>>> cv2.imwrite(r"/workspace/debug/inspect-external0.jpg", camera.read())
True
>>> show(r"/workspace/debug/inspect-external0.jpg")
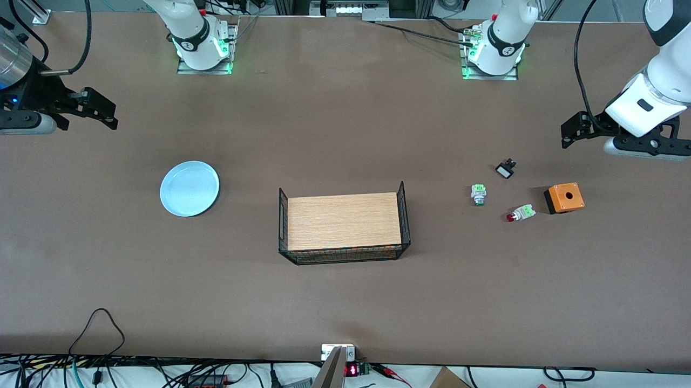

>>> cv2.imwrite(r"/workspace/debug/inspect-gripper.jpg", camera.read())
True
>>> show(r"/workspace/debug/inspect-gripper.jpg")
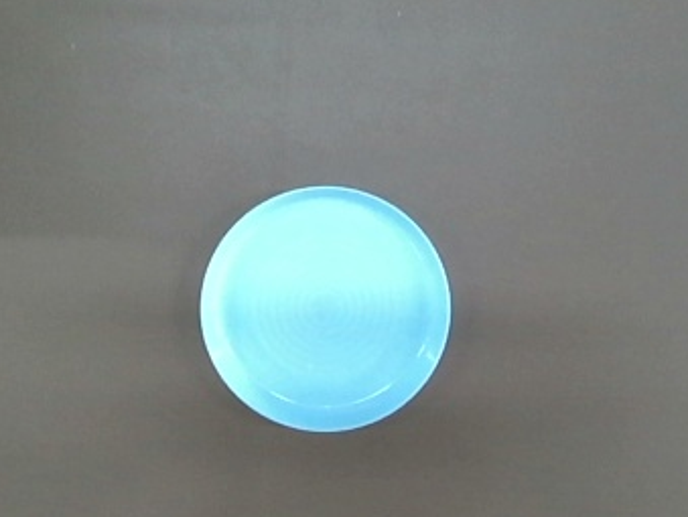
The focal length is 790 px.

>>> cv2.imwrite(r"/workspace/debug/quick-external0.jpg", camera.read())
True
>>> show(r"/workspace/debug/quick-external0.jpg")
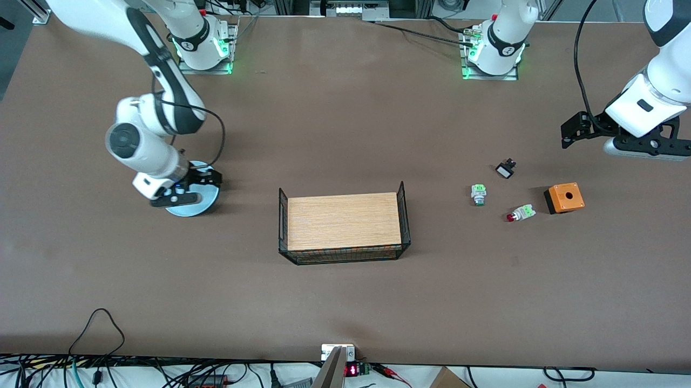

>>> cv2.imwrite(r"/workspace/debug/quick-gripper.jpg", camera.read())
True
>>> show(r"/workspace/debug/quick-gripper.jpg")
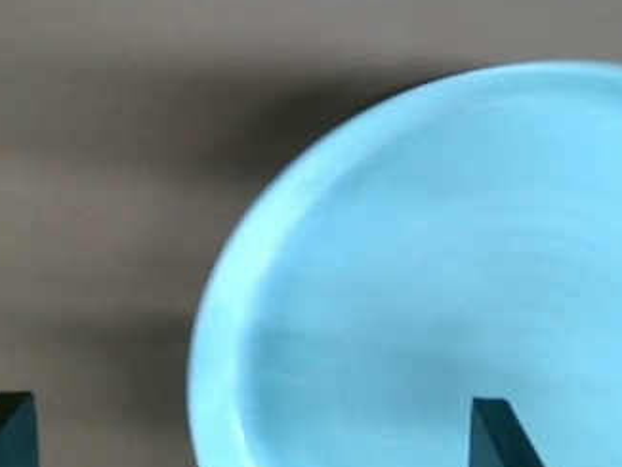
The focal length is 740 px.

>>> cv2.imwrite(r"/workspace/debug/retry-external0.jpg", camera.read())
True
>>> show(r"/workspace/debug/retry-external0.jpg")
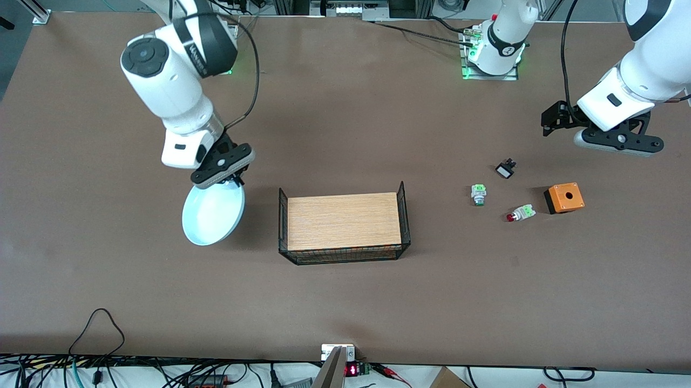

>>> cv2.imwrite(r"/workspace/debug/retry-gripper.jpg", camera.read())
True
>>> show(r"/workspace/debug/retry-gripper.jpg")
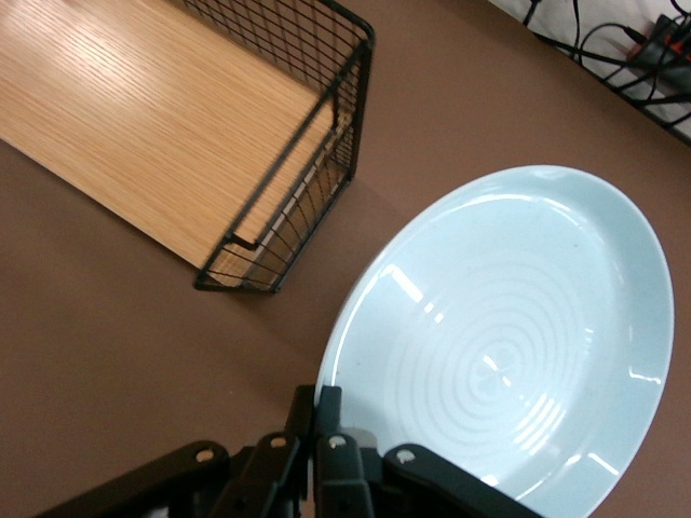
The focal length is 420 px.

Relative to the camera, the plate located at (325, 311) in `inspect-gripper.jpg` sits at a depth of 59.9 cm.
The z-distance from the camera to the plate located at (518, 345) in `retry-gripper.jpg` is 19.5 cm.
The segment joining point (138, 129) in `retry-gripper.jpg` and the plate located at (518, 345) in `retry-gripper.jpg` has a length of 38.1 cm.
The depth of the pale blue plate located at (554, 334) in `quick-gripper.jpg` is 21.1 cm.
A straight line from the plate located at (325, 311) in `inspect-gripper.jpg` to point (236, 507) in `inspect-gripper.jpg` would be 17.5 cm long.
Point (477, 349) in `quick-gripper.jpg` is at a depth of 21.4 cm.
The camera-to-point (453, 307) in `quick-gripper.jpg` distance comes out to 21.1 cm.
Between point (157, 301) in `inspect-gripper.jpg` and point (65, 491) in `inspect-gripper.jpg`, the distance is 17.2 cm.
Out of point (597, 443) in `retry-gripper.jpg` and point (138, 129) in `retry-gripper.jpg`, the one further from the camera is point (138, 129) in `retry-gripper.jpg`.
